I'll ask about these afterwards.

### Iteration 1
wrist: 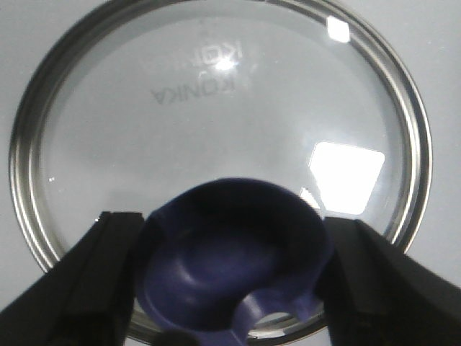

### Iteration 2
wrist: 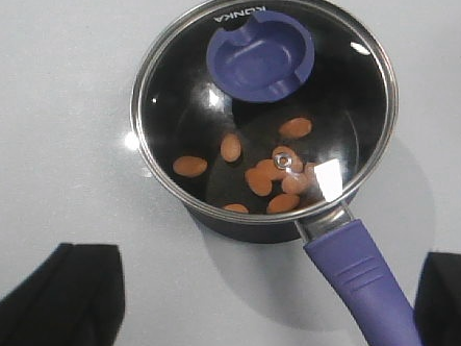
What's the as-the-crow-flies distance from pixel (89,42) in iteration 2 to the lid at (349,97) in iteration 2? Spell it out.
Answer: Two hundred forty-four millimetres
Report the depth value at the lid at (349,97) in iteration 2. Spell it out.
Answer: Three hundred sixty-five millimetres
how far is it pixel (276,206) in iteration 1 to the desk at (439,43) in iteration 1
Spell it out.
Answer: One hundred five millimetres
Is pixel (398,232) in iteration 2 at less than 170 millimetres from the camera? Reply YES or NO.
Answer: NO
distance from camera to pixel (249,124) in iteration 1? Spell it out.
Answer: One hundred fifty-two millimetres
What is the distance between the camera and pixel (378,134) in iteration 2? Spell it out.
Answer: Three hundred seventeen millimetres
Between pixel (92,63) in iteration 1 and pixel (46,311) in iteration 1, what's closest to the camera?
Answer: Pixel (46,311) in iteration 1
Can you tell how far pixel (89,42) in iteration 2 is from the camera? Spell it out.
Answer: Four hundred sixty-eight millimetres
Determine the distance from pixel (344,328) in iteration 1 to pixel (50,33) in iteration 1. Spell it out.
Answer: One hundred forty-one millimetres
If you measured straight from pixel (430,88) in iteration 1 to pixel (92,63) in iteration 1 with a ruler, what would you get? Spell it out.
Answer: One hundred forty millimetres
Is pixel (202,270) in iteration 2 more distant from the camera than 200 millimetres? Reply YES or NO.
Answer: YES
